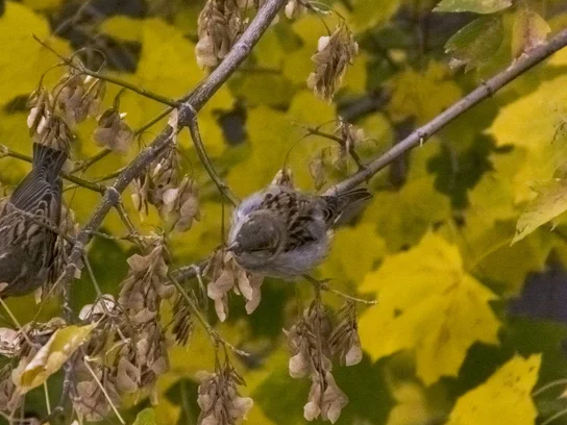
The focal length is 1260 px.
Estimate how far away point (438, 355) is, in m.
1.468
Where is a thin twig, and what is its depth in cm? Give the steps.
Pixel: (109, 77)
Edge pixels: (32, 36), (176, 107)
Span in the image = √((176 - 32)² + (107 - 36)²) = 161 px
True span ≈ 12.9 cm
Distance from the camera = focal length × true span / span in the image = 1260 × 12.9 / 161 = 101.0 cm
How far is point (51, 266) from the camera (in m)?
1.053
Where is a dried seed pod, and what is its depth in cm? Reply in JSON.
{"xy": [221, 404], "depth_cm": 101.3}
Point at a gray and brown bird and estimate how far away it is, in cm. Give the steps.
Pixel: (27, 227)
Edge pixels: (6, 294), (52, 148)
Span in the image = √((52 - 6)² + (294 - 148)²) = 153 px
True span ≈ 12.9 cm
Distance from the camera = focal length × true span / span in the image = 1260 × 12.9 / 153 = 106.2 cm
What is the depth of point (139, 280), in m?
1.000
